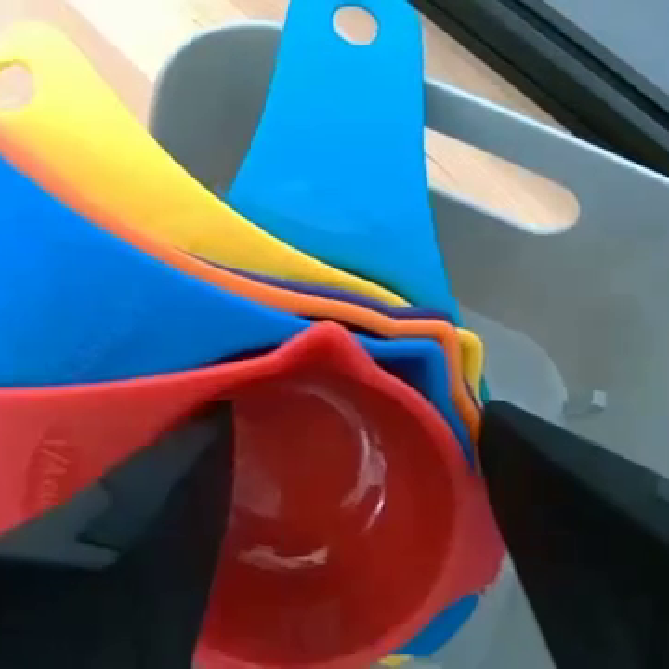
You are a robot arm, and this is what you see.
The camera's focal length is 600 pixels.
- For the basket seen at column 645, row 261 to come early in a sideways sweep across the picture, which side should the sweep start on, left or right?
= right
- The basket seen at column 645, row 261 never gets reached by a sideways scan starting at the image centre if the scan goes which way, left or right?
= left
